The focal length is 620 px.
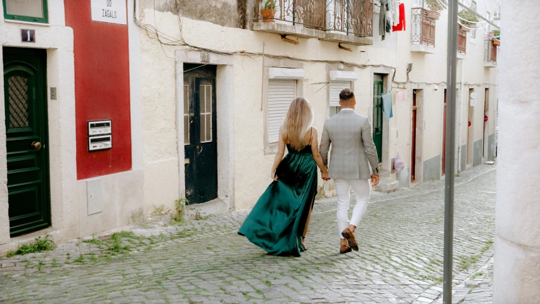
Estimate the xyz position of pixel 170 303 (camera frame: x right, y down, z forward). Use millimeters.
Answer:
(-753, 1142, 4676)

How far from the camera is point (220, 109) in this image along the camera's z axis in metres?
10.1

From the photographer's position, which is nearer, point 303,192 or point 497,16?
point 303,192

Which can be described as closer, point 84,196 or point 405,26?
point 84,196

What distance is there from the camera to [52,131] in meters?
7.05

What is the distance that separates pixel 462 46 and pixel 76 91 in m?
17.3

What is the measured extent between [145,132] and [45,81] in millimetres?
1684

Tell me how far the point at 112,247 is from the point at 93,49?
7.73 ft

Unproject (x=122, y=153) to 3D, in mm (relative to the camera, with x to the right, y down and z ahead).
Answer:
(-1905, 16, 7984)

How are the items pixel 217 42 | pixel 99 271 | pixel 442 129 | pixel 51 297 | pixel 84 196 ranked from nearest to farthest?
pixel 51 297, pixel 99 271, pixel 84 196, pixel 217 42, pixel 442 129

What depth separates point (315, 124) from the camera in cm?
1279

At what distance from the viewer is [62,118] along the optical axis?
702cm

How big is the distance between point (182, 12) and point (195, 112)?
1554 mm

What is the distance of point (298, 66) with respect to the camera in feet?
39.2

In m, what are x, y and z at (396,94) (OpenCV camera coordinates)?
(3.35, -1.53, 16.44)

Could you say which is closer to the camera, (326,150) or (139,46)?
(326,150)

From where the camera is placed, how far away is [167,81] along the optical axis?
8.72 metres

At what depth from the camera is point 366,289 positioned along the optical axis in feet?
17.8

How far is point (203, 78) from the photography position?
9820 mm

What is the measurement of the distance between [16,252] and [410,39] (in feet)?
43.7

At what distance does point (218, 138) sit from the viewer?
10195mm

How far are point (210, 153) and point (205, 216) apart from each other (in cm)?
111

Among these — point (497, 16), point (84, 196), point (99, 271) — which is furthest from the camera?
point (497, 16)
